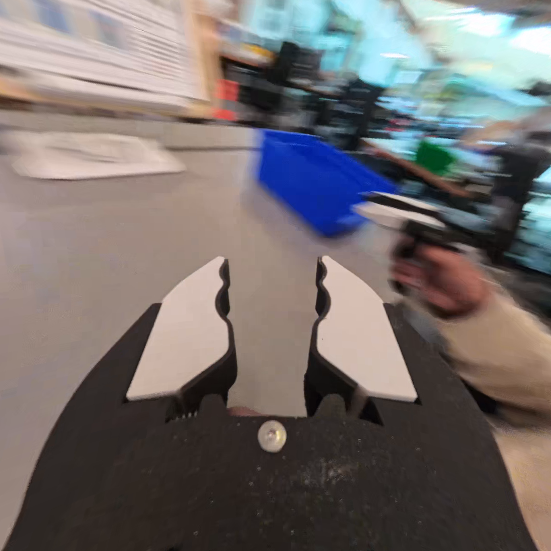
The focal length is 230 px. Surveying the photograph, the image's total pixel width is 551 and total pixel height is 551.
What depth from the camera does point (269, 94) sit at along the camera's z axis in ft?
8.728

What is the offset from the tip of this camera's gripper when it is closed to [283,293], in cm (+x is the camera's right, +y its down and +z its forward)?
(1.3, 3.5, 19.2)

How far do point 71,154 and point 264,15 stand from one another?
5301 mm

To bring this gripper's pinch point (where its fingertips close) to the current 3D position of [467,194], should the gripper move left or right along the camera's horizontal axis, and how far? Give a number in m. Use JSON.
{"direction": "right", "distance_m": 1.140}

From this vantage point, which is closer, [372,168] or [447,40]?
[372,168]

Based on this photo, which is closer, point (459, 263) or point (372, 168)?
point (459, 263)

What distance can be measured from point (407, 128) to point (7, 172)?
5952 millimetres

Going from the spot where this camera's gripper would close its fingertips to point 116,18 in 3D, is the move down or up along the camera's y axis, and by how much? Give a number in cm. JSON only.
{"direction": "up", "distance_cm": 33.5}

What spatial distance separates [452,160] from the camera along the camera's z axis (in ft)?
4.488

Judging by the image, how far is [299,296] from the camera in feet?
1.119

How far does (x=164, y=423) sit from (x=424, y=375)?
0.069 meters

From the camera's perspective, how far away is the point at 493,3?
13.177 ft

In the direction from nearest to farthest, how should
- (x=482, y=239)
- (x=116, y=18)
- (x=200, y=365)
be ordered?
(x=200, y=365) → (x=482, y=239) → (x=116, y=18)

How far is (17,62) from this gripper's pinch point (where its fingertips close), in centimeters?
38.4

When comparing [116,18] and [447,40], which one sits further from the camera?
[447,40]

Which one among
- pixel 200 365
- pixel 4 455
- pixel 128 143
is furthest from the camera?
pixel 128 143

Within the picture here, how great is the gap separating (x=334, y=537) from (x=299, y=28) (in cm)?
586.2

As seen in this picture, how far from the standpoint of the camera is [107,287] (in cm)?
25.8

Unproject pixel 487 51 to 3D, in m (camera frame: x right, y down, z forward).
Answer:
(3.904, -4.131, 4.264)

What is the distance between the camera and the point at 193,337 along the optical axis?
0.251 feet

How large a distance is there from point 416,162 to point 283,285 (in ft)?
5.463

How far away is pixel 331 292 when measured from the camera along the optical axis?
0.097m

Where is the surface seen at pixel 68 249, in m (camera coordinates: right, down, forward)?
(-0.248, -0.031, 0.277)

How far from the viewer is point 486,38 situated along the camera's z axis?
420.9 cm

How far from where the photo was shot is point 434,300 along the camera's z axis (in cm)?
31.2

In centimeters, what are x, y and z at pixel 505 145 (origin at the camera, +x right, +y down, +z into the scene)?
(24.3, -13.7, 24.5)

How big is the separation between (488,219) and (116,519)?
38.6 cm
